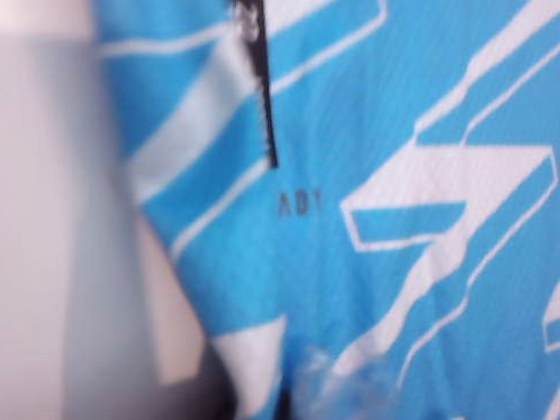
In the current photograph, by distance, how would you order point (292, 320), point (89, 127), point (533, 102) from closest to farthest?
point (89, 127), point (292, 320), point (533, 102)

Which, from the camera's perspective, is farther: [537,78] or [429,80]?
[537,78]

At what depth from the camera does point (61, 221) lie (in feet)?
0.29

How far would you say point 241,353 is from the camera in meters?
0.10

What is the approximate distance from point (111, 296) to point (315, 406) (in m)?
0.05

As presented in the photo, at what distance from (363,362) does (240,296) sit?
4.5 centimetres

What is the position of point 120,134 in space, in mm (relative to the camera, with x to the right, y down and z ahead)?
(-28, -14, 94)

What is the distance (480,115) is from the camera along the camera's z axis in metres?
0.15

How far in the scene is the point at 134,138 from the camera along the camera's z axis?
95 mm

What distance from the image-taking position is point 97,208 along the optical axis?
0.302 feet

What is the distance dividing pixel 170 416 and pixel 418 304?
0.221 feet

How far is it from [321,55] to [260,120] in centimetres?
2.3

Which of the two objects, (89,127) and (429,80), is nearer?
(89,127)

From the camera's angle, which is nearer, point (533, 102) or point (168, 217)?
point (168, 217)

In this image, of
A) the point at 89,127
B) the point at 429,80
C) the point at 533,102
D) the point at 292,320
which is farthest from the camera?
the point at 533,102

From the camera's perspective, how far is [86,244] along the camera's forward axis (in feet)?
0.30

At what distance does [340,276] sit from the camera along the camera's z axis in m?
0.12

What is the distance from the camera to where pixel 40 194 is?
0.09 m

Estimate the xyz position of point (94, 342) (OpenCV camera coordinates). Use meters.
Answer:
(-0.033, 0.023, 0.093)

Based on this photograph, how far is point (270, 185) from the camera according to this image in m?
0.11

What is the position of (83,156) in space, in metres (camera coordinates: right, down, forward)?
(-0.033, -0.009, 0.090)

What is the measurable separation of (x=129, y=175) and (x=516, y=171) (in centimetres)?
11.6
